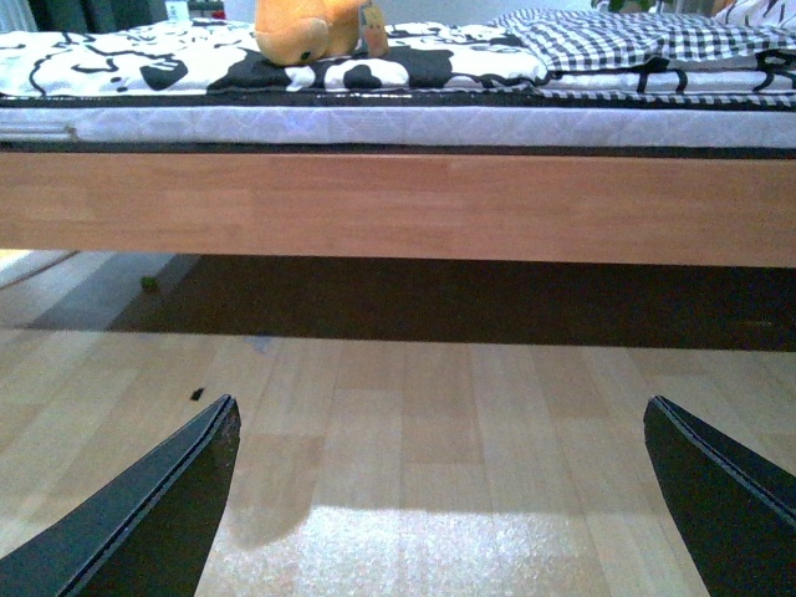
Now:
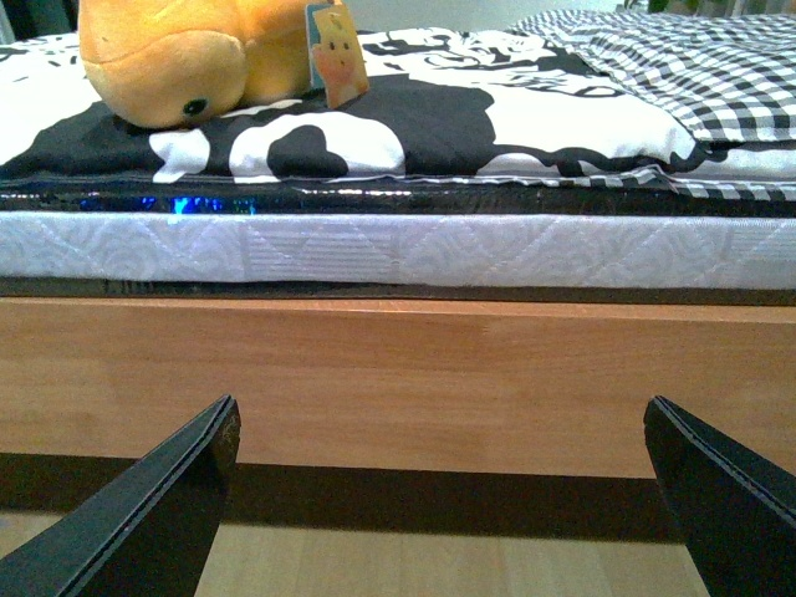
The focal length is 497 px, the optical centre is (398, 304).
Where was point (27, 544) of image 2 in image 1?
on the gripper
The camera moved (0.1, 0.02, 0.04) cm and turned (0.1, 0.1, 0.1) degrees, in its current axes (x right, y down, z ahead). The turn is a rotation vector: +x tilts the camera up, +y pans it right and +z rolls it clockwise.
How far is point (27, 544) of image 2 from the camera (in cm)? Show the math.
Match in image 1: it moves with the camera, so can't triangulate
Depth by eye ≈ 6.2 cm
